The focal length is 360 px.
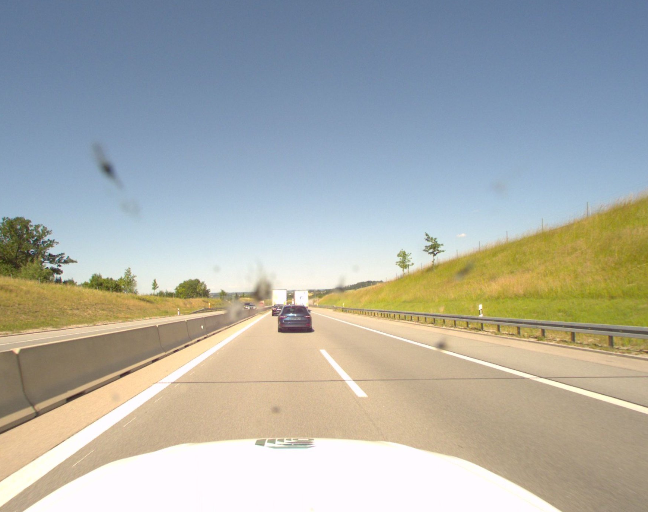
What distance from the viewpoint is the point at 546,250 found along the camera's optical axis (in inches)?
1127

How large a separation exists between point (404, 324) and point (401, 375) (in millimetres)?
18312

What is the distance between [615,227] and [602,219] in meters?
4.93

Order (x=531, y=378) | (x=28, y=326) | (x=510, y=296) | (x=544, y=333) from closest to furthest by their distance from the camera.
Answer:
(x=531, y=378), (x=544, y=333), (x=510, y=296), (x=28, y=326)

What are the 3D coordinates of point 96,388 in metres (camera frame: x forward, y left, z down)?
(6.17, 4.36, 2.48)

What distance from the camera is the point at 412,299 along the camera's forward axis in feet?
123

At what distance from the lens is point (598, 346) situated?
37.8ft

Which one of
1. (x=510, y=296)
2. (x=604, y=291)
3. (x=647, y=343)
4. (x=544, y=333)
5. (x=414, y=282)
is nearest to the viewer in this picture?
(x=647, y=343)

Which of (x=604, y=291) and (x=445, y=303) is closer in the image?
(x=604, y=291)

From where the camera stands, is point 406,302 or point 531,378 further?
point 406,302

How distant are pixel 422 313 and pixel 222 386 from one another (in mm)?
20317

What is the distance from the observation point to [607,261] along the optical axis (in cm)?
1930

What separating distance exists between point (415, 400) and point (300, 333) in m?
12.4

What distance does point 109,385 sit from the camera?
6.56m

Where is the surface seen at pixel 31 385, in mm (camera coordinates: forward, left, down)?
(4737, 4403, 1888)

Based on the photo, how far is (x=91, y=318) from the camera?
3385 centimetres

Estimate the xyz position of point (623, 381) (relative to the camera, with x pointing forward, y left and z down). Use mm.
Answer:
(7142, -5426, 2320)

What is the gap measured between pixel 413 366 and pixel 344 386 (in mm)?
2690

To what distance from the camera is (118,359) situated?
7.57 meters

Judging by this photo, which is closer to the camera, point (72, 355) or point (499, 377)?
point (72, 355)

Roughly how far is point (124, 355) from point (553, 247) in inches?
1154

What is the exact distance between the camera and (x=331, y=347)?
39.6 ft

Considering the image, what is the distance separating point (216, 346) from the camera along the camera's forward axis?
40.9 ft
